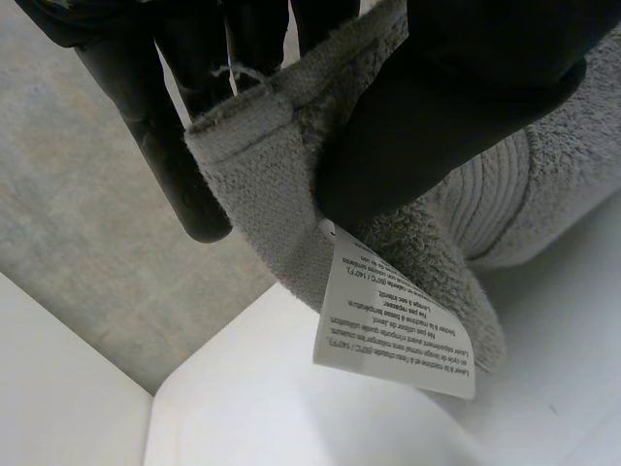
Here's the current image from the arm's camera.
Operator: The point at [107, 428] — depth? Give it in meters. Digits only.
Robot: 0.529
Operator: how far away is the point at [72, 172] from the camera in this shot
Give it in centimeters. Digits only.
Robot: 59.1
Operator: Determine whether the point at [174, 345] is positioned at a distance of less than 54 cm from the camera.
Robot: No.
